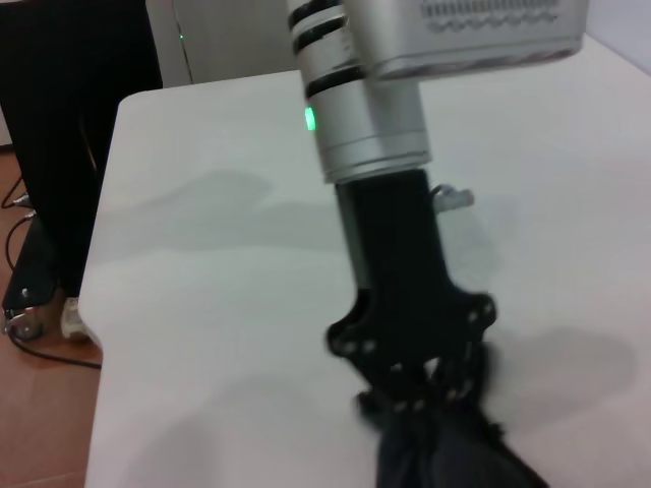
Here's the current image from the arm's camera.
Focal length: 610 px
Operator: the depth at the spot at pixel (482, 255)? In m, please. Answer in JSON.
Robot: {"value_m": 0.467}
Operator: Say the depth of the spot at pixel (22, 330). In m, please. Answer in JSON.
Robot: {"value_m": 1.461}
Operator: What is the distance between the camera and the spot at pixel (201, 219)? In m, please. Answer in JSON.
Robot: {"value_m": 0.525}
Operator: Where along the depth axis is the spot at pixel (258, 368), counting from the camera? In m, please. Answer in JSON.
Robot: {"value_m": 0.396}
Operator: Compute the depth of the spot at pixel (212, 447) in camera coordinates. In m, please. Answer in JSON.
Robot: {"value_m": 0.353}
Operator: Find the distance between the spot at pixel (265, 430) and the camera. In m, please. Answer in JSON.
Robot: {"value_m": 0.360}
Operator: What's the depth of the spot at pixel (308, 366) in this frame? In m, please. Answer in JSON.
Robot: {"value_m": 0.395}
